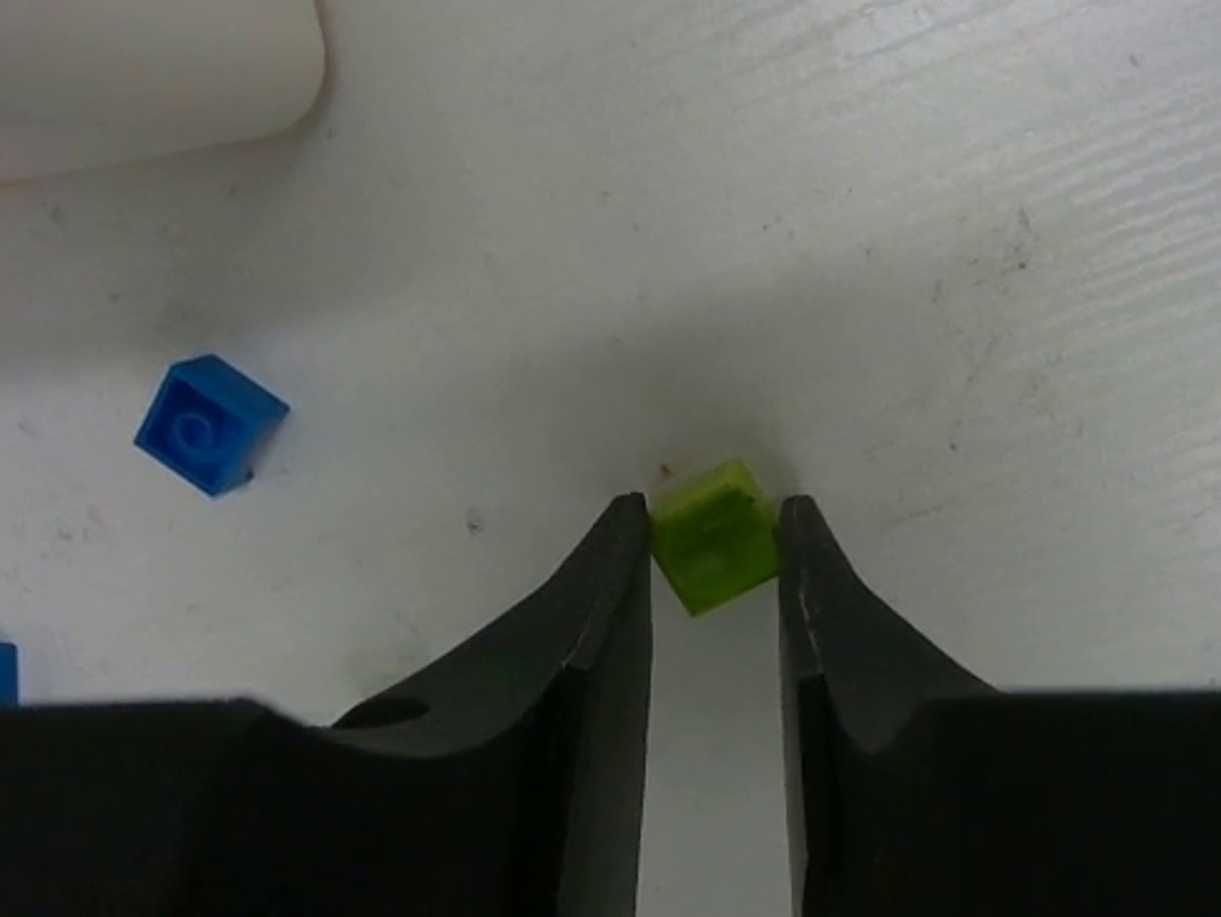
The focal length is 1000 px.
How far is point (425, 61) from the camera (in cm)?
14.5
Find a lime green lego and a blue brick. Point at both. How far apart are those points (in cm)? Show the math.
Lime green lego: pixel (714, 546), depth ≈ 14.4 cm
Blue brick: pixel (212, 420), depth ≈ 15.2 cm
Gap in the image plane ≈ 8.0 cm
Depth gap = 15.2 - 14.4 = 0.8 cm
Straight-line distance = sqrt(gap in the image plane^2 + depth gap^2) = sqrt(8.0^2 + 0.8^2) = 8.0 cm
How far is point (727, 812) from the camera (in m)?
0.167
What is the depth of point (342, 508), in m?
0.162
